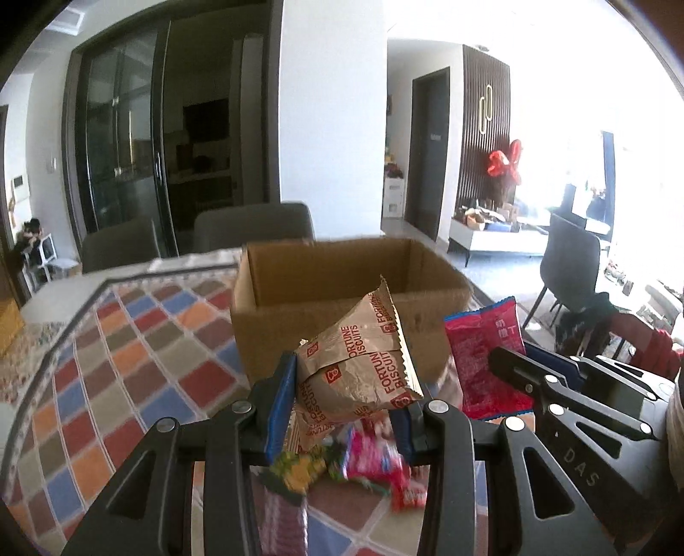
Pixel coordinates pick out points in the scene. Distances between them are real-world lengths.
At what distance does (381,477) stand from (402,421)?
181 millimetres

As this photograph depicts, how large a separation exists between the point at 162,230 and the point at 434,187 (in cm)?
285.1

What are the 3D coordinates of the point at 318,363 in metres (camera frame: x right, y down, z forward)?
(-0.008, 0.029, 0.103)

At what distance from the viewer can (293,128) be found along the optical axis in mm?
1178

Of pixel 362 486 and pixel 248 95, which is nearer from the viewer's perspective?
pixel 362 486

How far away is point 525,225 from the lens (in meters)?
2.446

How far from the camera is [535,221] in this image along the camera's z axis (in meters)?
2.579

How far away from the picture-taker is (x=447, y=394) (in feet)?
0.876

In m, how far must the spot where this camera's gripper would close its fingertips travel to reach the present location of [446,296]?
0.142

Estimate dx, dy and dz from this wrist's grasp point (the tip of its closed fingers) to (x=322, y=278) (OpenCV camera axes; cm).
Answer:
(-2.2, -5.3, 22.6)

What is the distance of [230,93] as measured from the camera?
1.181 meters

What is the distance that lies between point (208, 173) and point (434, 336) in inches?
136.14

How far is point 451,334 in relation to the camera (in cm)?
17.8

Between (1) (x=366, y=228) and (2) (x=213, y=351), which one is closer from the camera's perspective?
(2) (x=213, y=351)

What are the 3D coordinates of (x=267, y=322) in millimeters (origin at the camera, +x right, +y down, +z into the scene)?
(-58, 25, 207)

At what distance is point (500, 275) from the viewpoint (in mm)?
2222

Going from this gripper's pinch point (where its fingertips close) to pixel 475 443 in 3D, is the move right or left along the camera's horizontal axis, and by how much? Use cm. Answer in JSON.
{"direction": "right", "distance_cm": 4.2}

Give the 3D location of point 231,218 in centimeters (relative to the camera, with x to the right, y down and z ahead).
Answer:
(-32.0, -21.7, 71.5)

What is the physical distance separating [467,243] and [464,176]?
70.7 centimetres

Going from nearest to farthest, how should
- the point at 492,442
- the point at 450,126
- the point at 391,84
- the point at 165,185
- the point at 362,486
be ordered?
1. the point at 492,442
2. the point at 362,486
3. the point at 165,185
4. the point at 450,126
5. the point at 391,84

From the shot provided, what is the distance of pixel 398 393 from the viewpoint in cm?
8.3

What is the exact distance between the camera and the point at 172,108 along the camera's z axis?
2.235m

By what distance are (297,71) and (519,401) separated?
1.539 meters

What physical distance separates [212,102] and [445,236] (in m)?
3.256

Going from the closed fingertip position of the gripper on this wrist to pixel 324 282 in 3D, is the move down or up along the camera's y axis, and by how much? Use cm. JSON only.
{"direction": "up", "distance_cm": 4.7}

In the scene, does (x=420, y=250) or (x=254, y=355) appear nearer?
(x=254, y=355)

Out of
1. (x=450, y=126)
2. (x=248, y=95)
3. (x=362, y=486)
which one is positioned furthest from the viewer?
(x=450, y=126)
